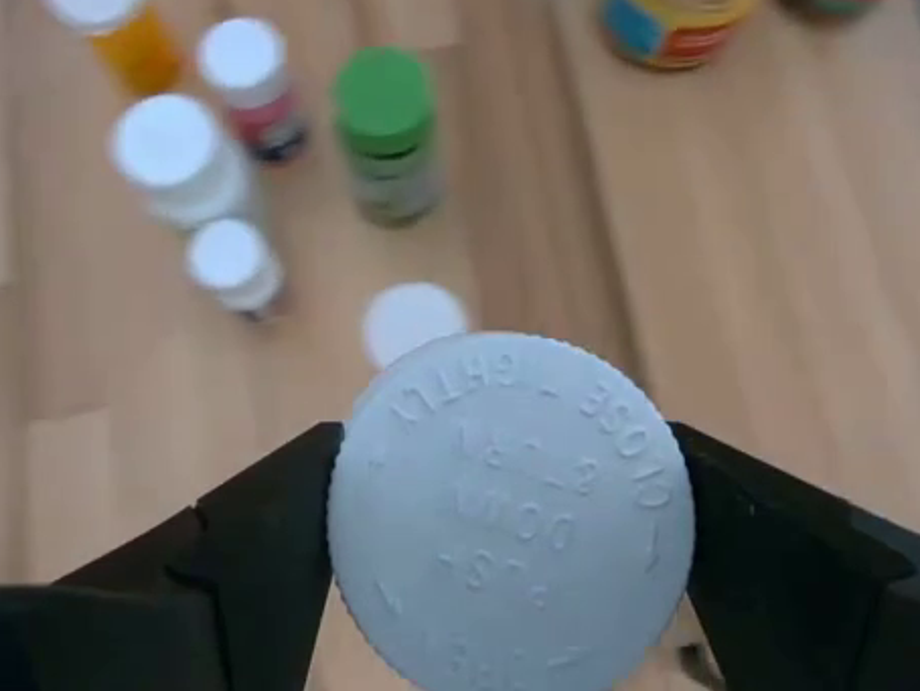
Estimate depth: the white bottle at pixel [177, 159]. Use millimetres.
273 mm

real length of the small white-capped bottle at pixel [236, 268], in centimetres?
4.9 cm

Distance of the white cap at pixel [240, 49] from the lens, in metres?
0.306 m

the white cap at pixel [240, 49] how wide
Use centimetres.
3.9 cm

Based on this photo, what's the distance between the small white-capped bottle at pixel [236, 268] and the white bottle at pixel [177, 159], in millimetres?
51 mm

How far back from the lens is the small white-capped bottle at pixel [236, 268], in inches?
11.4 in

